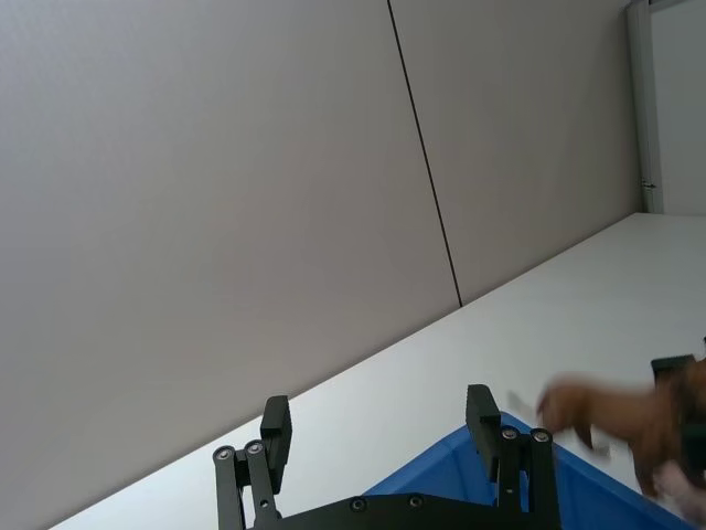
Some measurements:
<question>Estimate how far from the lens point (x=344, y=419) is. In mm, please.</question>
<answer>approx. 478 millimeters</answer>
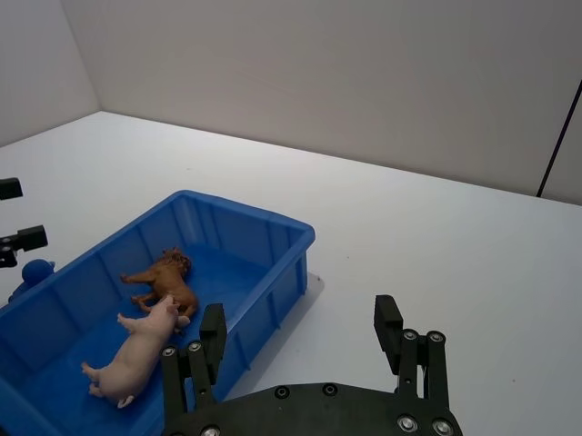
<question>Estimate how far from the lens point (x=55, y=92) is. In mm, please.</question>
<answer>approx. 801 millimeters</answer>
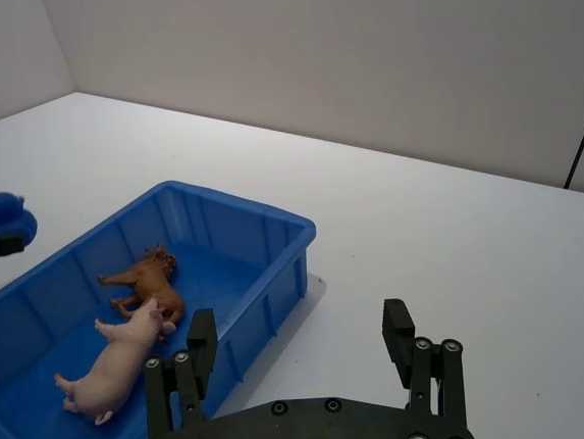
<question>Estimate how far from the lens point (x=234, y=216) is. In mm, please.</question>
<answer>approx. 376 millimeters</answer>
